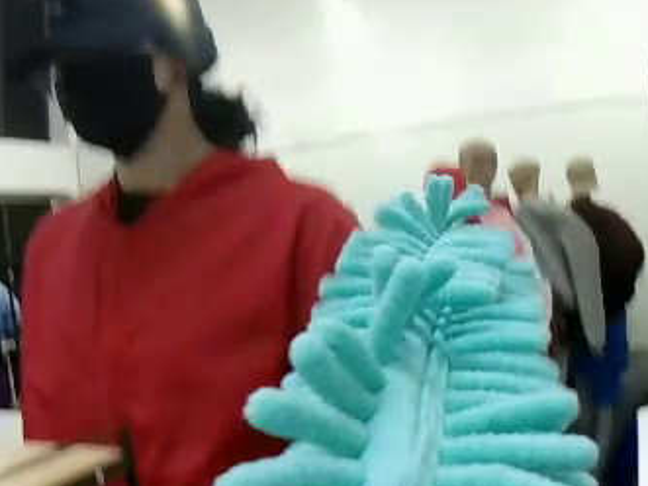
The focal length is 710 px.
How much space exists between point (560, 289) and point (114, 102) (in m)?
2.704

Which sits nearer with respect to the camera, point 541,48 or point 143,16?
point 143,16

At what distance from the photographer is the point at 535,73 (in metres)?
5.226

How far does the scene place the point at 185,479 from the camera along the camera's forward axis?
66.2 centimetres

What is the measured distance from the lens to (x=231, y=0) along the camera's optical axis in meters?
6.060

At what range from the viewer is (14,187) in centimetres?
642.6

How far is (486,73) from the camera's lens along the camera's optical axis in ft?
17.559

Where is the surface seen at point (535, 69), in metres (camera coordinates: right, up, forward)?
(1.619, 1.379, 5.224)

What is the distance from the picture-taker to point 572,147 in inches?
202.73

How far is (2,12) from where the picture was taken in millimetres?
6327

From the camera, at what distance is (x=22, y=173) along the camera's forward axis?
649.8 centimetres

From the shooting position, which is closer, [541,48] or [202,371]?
[202,371]

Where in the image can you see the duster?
(417, 451)

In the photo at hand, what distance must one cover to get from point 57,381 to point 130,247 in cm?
17.1

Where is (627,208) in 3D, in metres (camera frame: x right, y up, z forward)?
(2.291, 0.295, 5.010)

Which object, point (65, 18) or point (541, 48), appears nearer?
point (65, 18)

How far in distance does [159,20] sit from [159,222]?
8.57 inches

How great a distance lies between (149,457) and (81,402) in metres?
0.105
